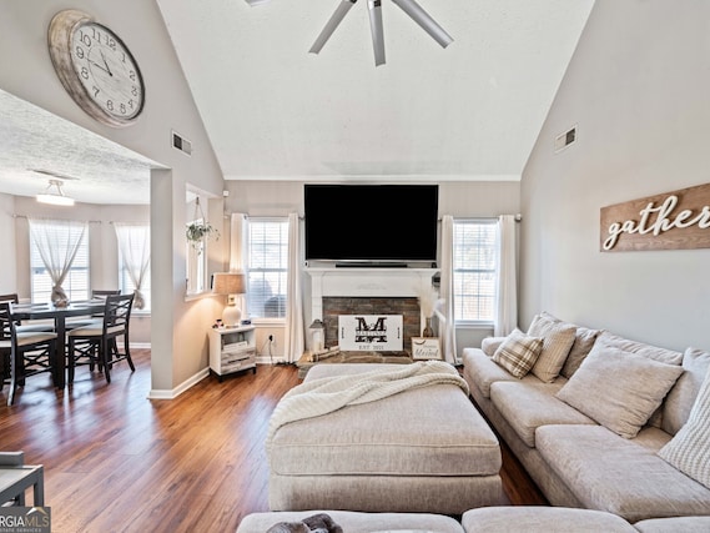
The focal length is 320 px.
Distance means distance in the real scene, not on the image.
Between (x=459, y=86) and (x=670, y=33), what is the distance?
1798 mm

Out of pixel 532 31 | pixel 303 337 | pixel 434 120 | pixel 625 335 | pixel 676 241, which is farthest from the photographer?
pixel 303 337

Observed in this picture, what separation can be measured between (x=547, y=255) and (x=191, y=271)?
4727 millimetres

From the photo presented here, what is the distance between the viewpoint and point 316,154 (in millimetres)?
4336

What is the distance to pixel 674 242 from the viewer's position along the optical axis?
2116 millimetres

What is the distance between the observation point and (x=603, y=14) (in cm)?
280

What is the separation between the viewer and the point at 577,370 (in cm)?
249

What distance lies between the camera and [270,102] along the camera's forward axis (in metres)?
3.86

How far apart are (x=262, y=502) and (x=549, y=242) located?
3747mm

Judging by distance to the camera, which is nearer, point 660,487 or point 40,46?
point 660,487

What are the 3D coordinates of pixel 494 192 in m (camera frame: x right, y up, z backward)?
(1.99, 1.04, -4.51)

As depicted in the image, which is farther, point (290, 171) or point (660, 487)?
point (290, 171)

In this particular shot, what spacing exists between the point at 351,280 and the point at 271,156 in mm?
1972

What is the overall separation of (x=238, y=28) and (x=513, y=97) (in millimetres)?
3013

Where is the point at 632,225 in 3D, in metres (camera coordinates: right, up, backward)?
(2.20, 0.33, -2.47)

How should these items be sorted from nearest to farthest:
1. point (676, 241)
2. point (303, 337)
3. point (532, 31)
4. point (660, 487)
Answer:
point (660, 487), point (676, 241), point (532, 31), point (303, 337)

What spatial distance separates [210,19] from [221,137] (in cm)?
129

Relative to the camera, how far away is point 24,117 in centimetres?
230

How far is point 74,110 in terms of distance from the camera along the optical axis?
2.37 m

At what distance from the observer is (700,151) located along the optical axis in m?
1.96

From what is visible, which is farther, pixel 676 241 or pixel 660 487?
pixel 676 241

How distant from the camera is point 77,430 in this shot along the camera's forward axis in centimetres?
291

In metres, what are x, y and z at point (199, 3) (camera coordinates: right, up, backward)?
(-1.45, 2.47, -3.13)
